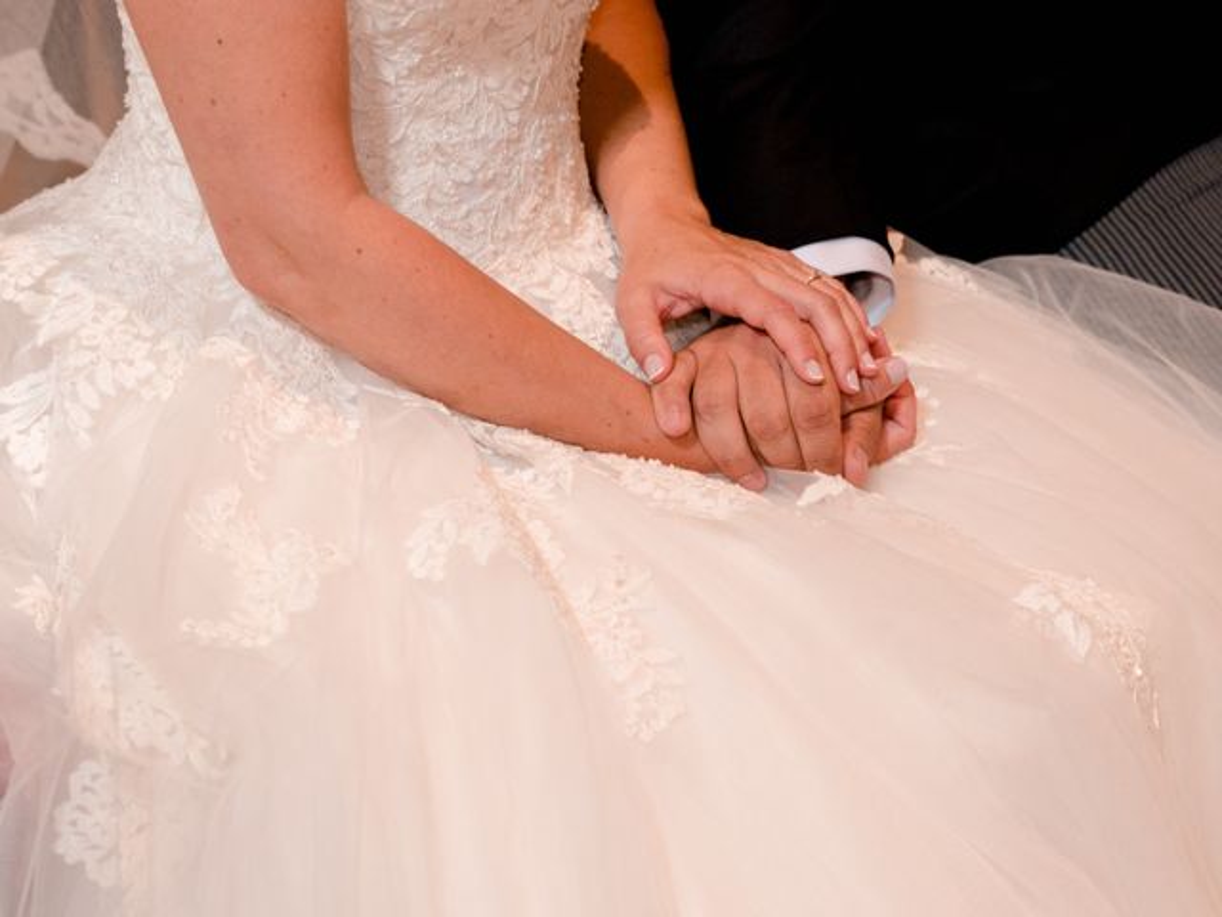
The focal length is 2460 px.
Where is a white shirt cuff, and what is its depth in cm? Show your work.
Position in the image: (858, 266)
Edge pixels: (812, 243), (894, 300)
Span in the image = √((894 - 812)² + (300 - 243)²) = 100 px
True span ≈ 6.0 cm
Distance from the camera = focal length · true span / span in the image = 2460 · 6.0 / 100 = 147.6 cm
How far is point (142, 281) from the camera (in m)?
1.283
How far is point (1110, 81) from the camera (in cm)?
186.1
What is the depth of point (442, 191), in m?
1.325
